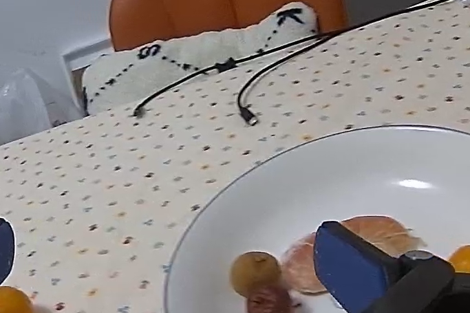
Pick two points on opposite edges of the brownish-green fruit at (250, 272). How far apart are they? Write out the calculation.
Real span: about 2.8 cm
Endpoints: (230, 281), (277, 261)
Apparent span = sqrt((277 - 230)^2 + (281 - 261)^2) = 51 px
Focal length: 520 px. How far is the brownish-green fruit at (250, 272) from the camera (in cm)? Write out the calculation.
Depth = focal length * real span / apparent span = 520 * 2.8 / 51 = 28.5 cm
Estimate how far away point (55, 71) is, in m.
1.933
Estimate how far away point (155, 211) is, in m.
0.401
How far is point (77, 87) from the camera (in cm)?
187.6
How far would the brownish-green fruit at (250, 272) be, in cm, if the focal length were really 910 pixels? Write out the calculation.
Depth = focal length * real span / apparent span = 910 * 2.8 / 51 = 50.0 cm
